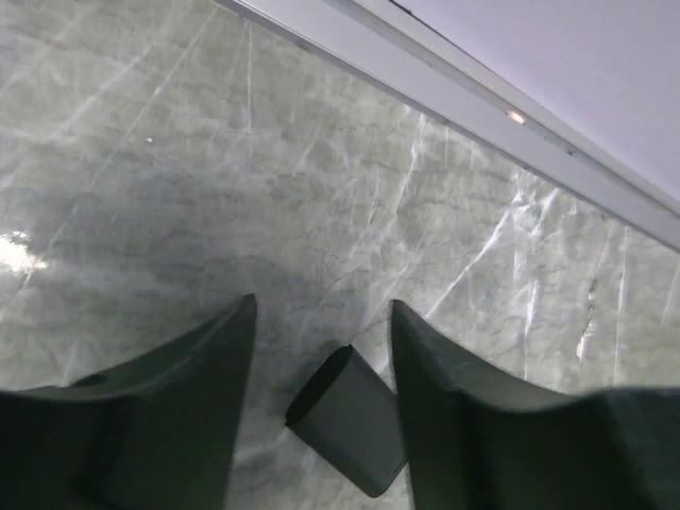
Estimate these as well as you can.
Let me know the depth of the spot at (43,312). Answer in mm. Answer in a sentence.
It's roughly 120 millimetres from the lens.
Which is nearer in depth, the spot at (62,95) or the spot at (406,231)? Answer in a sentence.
The spot at (62,95) is nearer.
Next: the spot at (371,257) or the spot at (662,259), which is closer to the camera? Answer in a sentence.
The spot at (371,257) is the nearer one.
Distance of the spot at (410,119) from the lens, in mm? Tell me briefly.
Depth: 185 millimetres.
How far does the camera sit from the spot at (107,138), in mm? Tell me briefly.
Around 127 millimetres.
